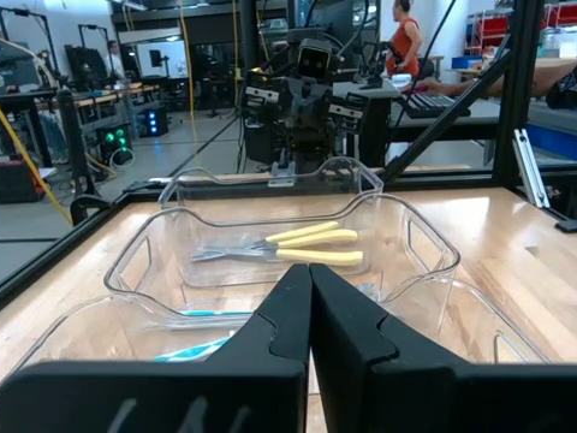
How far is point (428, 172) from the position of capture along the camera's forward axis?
2.609ft

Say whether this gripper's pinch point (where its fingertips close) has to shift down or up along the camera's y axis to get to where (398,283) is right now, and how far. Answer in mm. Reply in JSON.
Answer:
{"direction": "down", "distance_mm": 53}

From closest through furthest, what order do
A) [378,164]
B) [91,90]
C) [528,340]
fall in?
[528,340]
[378,164]
[91,90]

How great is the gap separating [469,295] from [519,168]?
1.353 feet

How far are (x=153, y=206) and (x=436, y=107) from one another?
0.724m

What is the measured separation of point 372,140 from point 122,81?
3874 millimetres

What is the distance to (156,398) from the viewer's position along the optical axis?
0.114 ft

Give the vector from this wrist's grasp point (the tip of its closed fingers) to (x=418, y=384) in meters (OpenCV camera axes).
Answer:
(0.009, -0.001, -0.064)

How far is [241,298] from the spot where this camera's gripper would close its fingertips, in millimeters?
326

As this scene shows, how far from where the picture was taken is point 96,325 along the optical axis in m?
0.388

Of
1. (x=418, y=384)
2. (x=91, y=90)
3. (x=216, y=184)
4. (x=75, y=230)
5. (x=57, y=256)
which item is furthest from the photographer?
(x=91, y=90)

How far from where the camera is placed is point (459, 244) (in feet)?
1.684

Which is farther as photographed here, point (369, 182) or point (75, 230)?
point (75, 230)

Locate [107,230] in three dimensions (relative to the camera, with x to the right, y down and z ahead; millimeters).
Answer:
(-308, 24, 650)

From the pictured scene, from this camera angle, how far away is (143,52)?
4.152 meters

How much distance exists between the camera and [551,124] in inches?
115.66

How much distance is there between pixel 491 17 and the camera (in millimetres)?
3641

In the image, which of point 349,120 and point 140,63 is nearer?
point 349,120

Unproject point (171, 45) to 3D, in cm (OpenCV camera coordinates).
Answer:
(-127.1, -185.4, 416.7)

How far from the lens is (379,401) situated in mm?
58

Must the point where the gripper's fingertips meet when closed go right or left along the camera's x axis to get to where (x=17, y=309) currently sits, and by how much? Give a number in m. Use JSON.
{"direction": "left", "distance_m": 0.316}

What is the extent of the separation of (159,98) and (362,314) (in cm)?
486.1

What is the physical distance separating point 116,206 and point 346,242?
456mm

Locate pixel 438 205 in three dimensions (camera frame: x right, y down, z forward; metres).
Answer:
(0.249, -0.019, 0.660)

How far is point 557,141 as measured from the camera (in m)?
2.885

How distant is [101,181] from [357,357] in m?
4.314

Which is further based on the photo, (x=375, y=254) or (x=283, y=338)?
(x=375, y=254)
